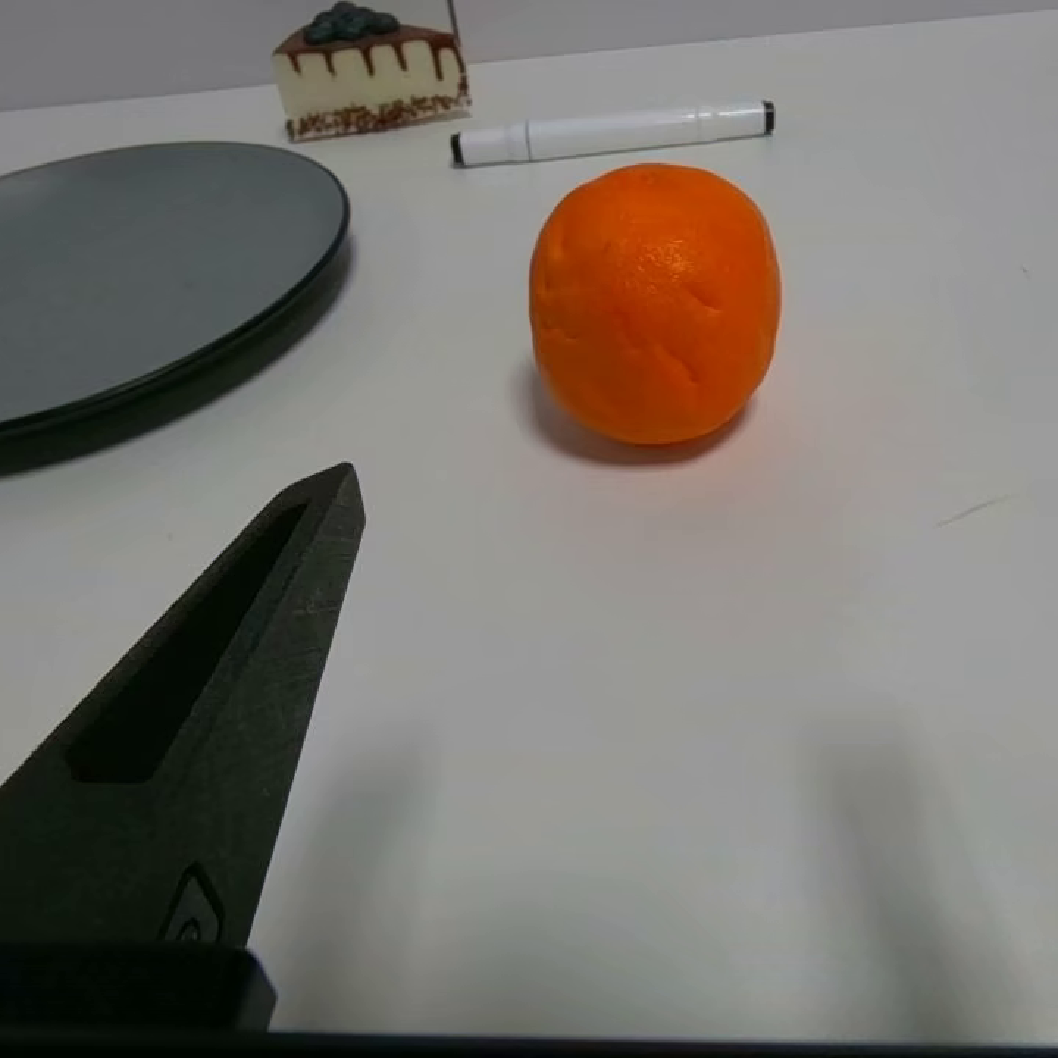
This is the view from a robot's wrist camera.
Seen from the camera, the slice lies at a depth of 19 inches.
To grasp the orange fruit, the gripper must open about 3 inches.
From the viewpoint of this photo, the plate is 15 inches away.
